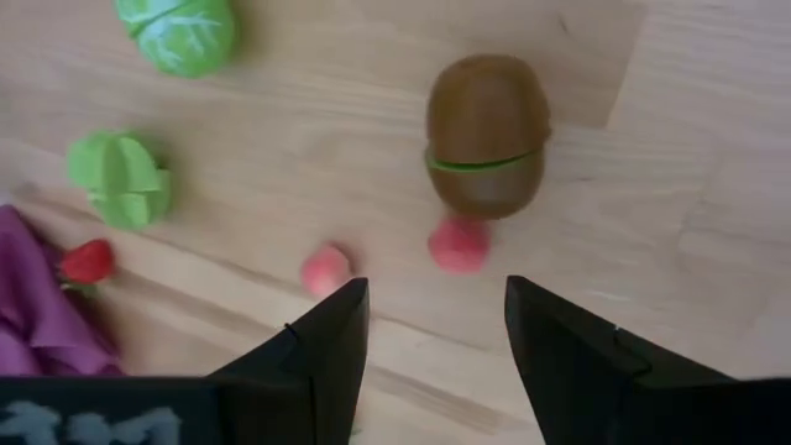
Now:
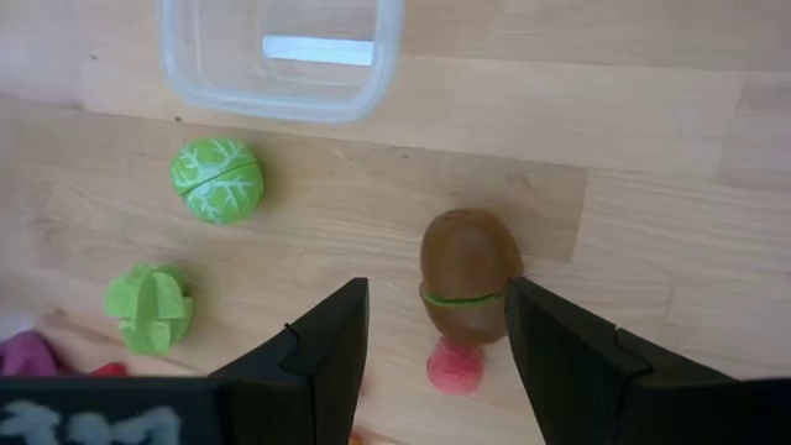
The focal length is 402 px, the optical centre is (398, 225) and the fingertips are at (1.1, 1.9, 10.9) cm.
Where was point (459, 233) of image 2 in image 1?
[476, 82]
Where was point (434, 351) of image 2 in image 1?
[438, 226]
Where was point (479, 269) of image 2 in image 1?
[499, 127]
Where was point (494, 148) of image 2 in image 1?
out of view
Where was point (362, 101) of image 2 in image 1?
out of view
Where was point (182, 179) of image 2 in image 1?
[128, 13]
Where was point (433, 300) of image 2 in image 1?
[440, 166]
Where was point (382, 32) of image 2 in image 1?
out of view
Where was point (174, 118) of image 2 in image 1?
out of view
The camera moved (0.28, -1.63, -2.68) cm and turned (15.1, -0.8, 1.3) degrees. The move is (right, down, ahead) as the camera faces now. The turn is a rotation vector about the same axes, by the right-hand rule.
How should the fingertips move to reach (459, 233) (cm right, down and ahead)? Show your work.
In image 1: (476, 82)
Lens distortion: small
Without the rotation = (476, 82) rotated by (-15.1, 0.8, -1.3) degrees = (475, 192)
Shift in y = 192 - 233 = -41 px
Pixels from centre = 192 - 225 = -33 px
Depth = (focal length × move down - pixels from centre × move ahead) / shift = (402 × (-1.63) - (-33) × (-2.68)) / (-41) = (-655.26 - 88.44) / (-41) = -743.7 / (-41) = 18.1 cm
Right of the camera = (x - centre x) × depth / focal length = (459 - 398) × 18.1 / 402 = 2.7 cm
Down from the camera = (y - centre y) × depth / focal length = (233 - 225) × 18.1 / 402 = 0.4 cm
Offset = (right, down, depth) - fingertips = (2.7, 0.4, 18.1) - (1.1, 1.9, 10.9) = (1.6, -1.5, 7.2) cm
Between the fingers? no
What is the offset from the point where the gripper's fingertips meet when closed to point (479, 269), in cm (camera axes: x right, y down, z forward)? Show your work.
In image 1: (499, 127)
Lens distortion: small
Without the rotation = (499, 127) rotated by (-15.1, 0.8, -1.3) degrees = (501, 232)
Shift in y = 232 - 269 = -37 px
Pixels from centre = 232 - 225 = 7 px
Depth = (focal length × move down - pixels from centre × move ahead) / shift = (402 × (-1.63) - 7 × (-2.68)) / (-37) = (-655.26 - (-18.76)) / (-37) = -636.5 / (-37) = 17.2 cm
Right of the camera = (x - centre x) × depth / focal length = (479 - 398) × 17.2 / 402 = 3.5 cm
Down from the camera = (y - centre y) × depth / focal length = (269 - 225) × 17.2 / 402 = 1.9 cm
Offset = (right, down, depth) - fingertips = (3.5, 1.9, 17.2) - (1.1, 1.9, 10.9) = (2.4, 0.0, 6.3) cm
Between the fingers? no
